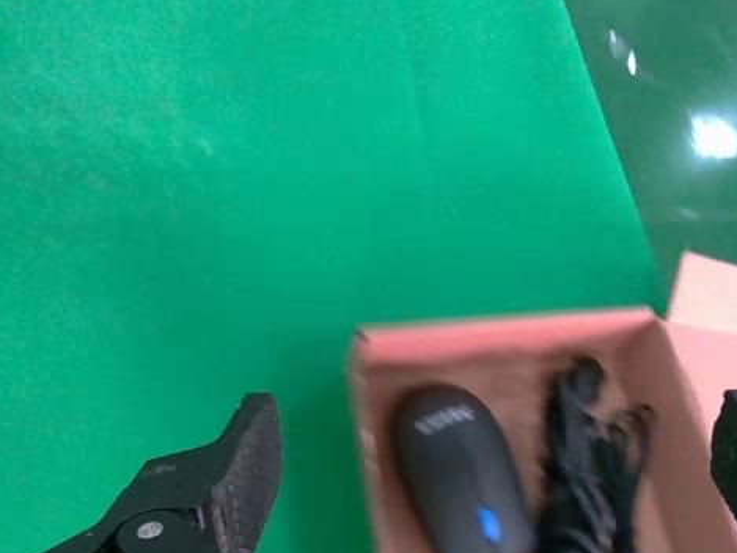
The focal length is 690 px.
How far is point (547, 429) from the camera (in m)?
0.37
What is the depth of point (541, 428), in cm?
37.9
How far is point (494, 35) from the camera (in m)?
0.51
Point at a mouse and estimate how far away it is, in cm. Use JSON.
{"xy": [462, 484], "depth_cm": 32.0}
